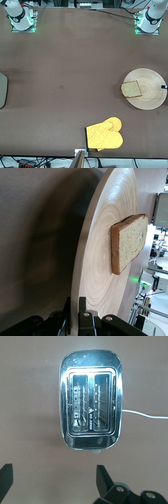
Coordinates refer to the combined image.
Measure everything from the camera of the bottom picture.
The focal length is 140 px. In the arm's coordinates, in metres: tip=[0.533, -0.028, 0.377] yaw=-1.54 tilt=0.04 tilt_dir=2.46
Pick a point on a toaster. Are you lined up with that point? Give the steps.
Toaster: at (90, 399)
Where the gripper would land: (62, 428)
Error right in the picture ≈ 0.073 m
Error up in the picture ≈ 0.072 m
Picture right, in the arm's axes = (cos(yaw), sin(yaw)) = (cos(-1.54), sin(-1.54)) = (0.031, -1.000)
Picture up, in the arm's axes = (-sin(yaw), cos(yaw)) = (1.000, 0.031)
Move = error right × picture right + error up × picture up = 0.073 × (0.031, -1.000) + 0.072 × (1.000, 0.031) = (0.074, -0.071) m
Goal = tip + move = (0.533, -0.028) + (0.074, -0.071) = (0.607, -0.099) m
Length of the move = √(0.074² + (-0.071)²) = 0.103 m
Lined up (within 0.02 m)? 0.103 ≥ 0.02, so no
